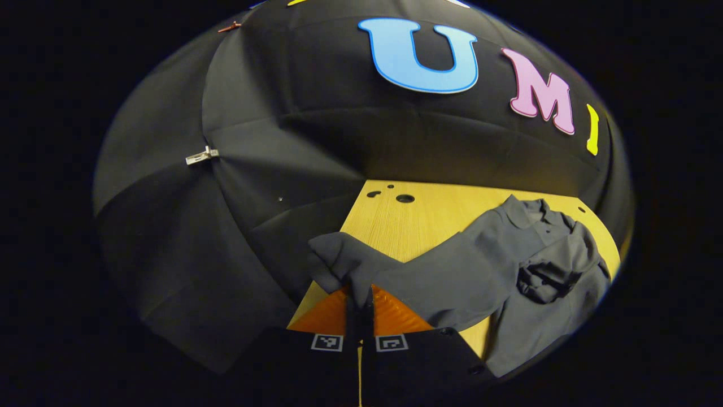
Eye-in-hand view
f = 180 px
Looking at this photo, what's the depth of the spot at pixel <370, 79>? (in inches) 13.6
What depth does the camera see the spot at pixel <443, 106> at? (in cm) 37.1
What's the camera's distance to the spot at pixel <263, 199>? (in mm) 484
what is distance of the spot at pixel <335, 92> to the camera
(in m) 0.378
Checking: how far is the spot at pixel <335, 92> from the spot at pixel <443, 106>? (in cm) 28.5
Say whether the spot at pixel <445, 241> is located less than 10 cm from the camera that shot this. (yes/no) No
